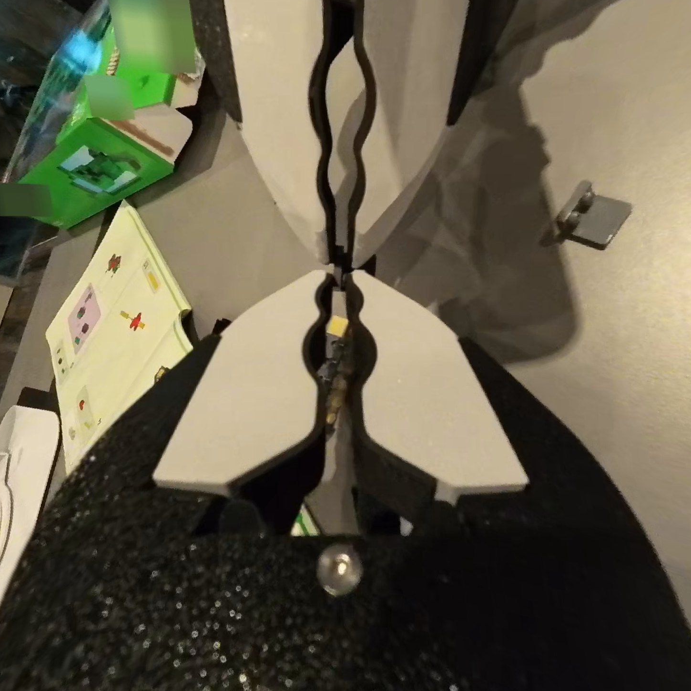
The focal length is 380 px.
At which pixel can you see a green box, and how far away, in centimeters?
(96,160), 31.9 centimeters

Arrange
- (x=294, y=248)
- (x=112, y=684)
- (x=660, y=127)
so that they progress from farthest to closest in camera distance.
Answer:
(x=294, y=248), (x=660, y=127), (x=112, y=684)

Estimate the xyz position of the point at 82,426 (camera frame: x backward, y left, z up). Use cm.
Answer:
(-32.2, 21.7, -6.3)

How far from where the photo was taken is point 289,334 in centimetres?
9.7

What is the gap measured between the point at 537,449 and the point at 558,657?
3.2 centimetres

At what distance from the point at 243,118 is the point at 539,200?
114 mm

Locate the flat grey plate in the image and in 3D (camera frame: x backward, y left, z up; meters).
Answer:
(592, 215), at (-0.132, -0.086, 0.047)

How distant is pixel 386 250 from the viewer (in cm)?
18.4

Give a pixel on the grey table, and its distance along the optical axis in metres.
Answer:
(670, 388), 0.118 metres

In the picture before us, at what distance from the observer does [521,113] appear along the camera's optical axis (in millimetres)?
156

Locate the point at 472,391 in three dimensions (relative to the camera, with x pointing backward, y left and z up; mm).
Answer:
(-84, -27, -9)

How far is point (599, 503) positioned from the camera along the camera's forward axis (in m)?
0.066

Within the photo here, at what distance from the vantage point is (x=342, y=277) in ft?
0.471

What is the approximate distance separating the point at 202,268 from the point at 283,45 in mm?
202

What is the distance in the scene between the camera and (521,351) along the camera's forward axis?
0.142m

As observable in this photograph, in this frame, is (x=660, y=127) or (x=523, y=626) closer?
(x=523, y=626)

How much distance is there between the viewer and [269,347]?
3.65 inches

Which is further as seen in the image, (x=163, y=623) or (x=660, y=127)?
(x=660, y=127)

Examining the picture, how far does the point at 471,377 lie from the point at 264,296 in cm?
16.6

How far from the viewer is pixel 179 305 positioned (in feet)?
0.897
